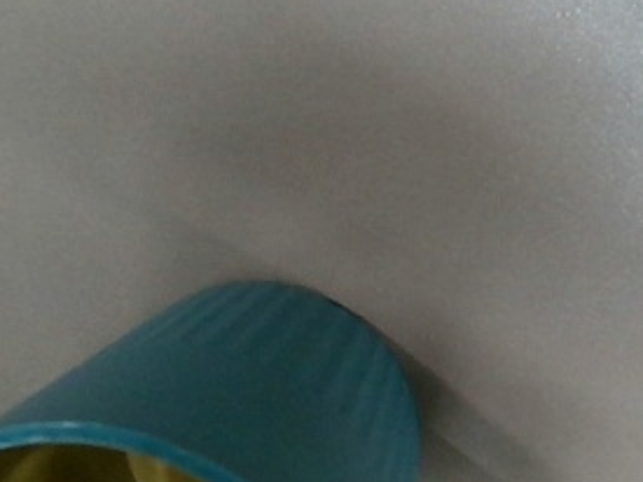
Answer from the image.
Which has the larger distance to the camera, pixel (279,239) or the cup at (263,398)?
Pixel (279,239).
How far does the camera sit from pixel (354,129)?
200 mm.
